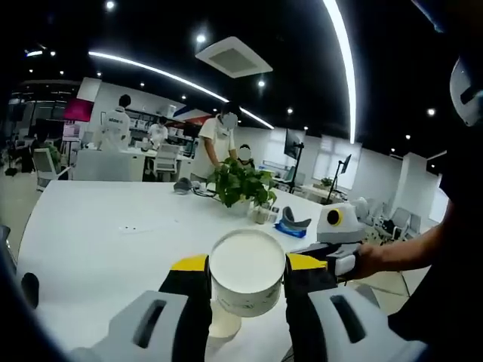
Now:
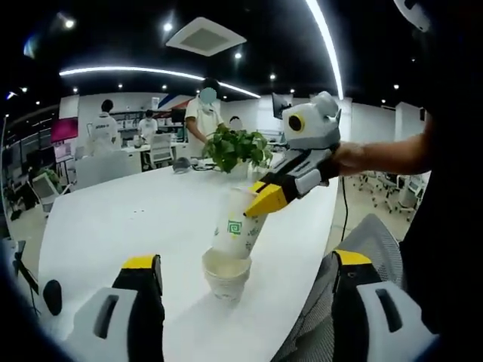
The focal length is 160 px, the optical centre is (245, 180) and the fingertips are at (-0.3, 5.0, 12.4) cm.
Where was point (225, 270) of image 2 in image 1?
[216, 326]
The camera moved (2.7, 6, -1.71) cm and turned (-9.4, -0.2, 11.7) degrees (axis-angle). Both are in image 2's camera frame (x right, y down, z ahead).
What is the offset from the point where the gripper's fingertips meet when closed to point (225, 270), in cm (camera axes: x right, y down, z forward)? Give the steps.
In image 1: (216, 326)
Lens distortion: too large to triangulate
Estimated depth ≈ 21.2 cm
Right of the camera ≈ -2.9 cm
Down from the camera ≈ 13.6 cm
From the fingertips = (right, down, depth) - fingertips = (-2.9, 13.6, 21.2) - (-0.3, 5.0, 12.4) = (-2.6, 8.6, 8.8) cm
Would closing now pinch that exact spot? no
